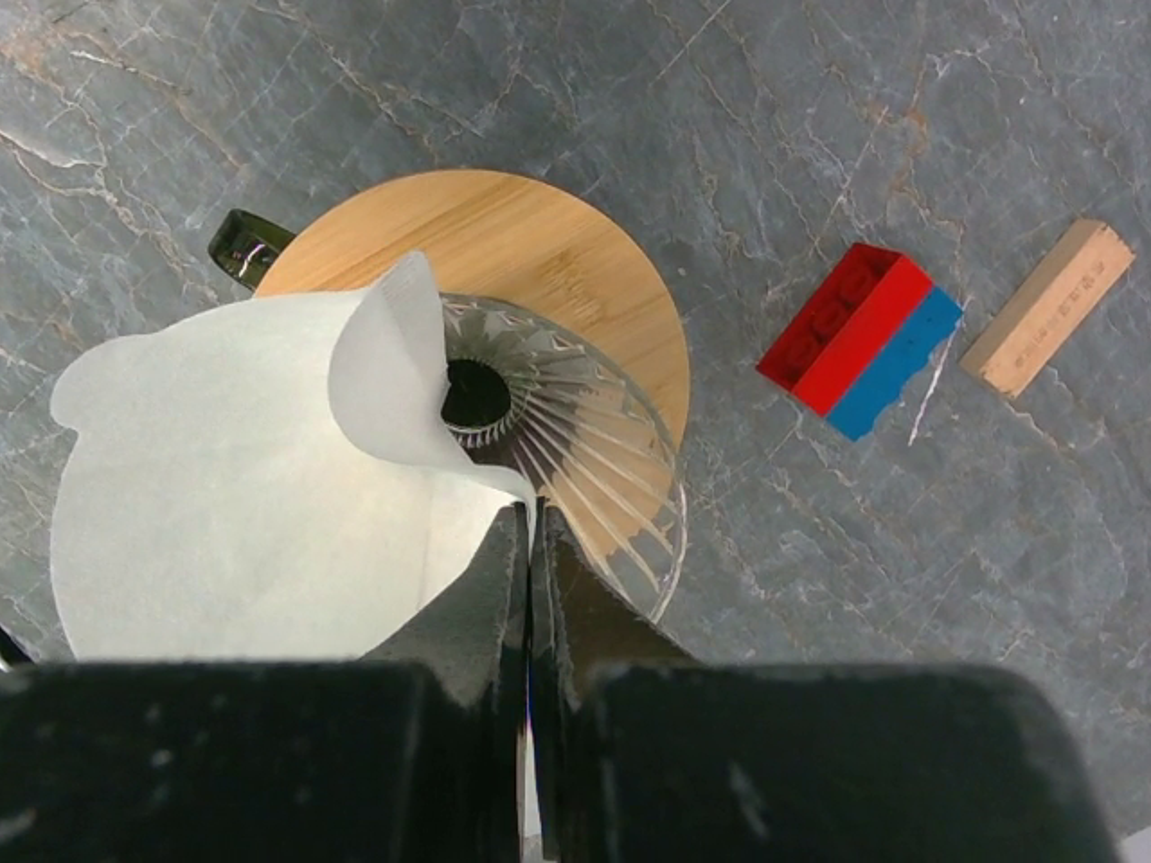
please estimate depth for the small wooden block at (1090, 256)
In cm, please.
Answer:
~31 centimetres.
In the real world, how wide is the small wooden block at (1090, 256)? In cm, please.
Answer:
~3 centimetres.
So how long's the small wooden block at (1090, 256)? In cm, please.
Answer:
~8 centimetres.
